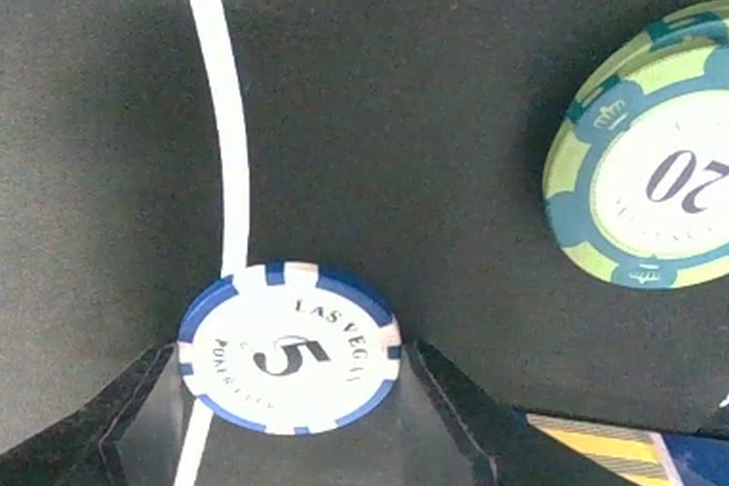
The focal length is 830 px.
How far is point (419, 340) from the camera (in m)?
0.147
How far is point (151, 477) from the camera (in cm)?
12.5
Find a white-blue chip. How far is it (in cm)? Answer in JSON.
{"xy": [286, 334], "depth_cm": 14.6}
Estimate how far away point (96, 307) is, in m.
0.144
